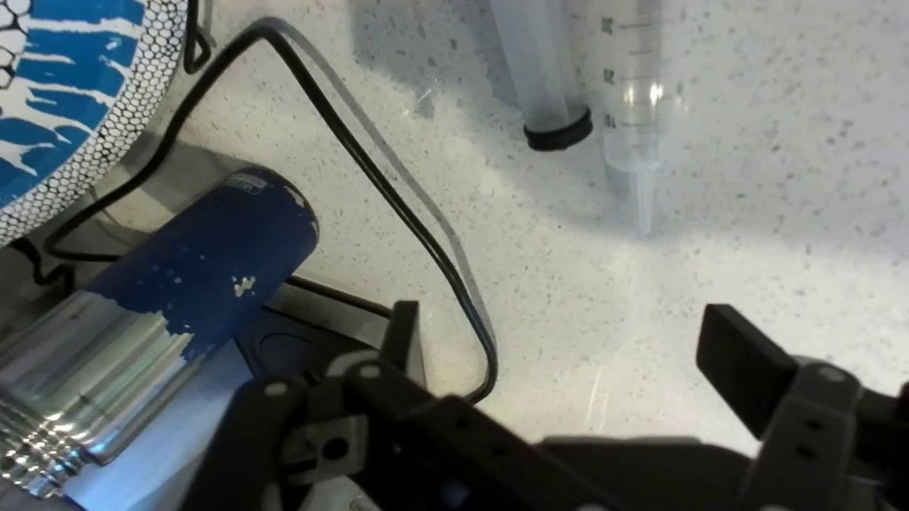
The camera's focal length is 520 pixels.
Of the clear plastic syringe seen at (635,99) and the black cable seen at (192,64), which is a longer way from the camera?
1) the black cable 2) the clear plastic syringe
1)

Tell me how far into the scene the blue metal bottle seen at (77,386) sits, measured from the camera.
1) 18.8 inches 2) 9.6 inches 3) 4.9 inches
2)

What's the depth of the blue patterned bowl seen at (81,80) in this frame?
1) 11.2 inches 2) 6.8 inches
1)

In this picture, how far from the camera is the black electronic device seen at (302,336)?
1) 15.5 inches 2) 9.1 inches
1)

